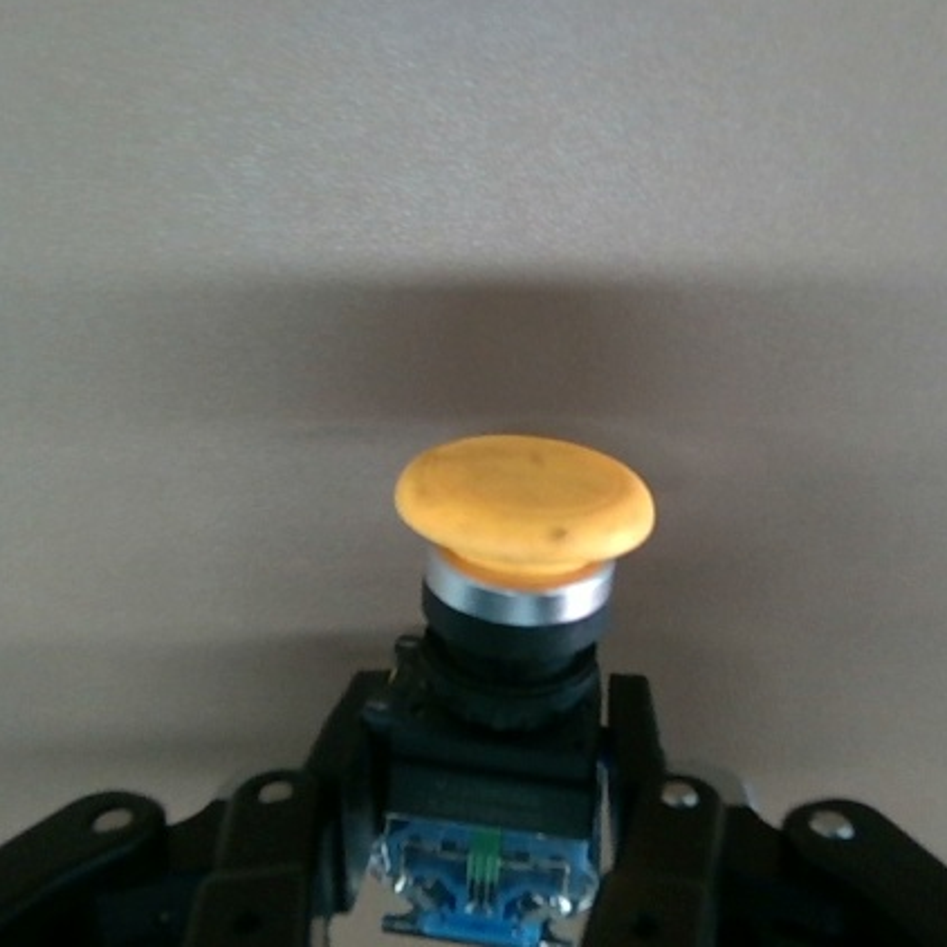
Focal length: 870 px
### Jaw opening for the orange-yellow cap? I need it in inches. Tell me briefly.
That'd be about 1.5 inches.

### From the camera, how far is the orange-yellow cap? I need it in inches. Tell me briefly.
5.0 inches from the camera.

